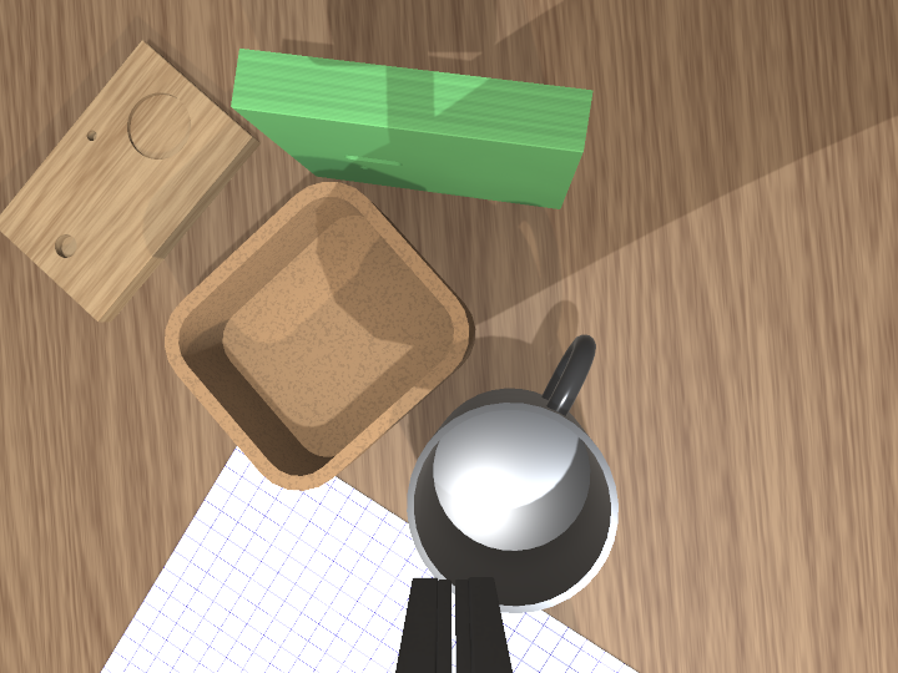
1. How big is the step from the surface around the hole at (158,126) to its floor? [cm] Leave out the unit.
0.3
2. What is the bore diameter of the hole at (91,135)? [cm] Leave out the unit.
0.6
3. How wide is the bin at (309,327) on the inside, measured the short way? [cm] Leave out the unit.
9.6
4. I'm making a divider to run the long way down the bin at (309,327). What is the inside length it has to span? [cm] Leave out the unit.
10.9
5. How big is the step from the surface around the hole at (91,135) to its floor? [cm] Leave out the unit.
0.6
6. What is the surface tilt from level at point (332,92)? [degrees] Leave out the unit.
0
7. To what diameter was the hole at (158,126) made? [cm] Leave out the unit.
3.6
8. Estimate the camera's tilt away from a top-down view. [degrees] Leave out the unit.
5
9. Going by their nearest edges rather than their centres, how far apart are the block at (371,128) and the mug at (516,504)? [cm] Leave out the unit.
6.7
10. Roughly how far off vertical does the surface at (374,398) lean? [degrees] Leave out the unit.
90
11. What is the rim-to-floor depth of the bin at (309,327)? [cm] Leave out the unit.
4.8
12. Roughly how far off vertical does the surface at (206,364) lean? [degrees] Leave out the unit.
0
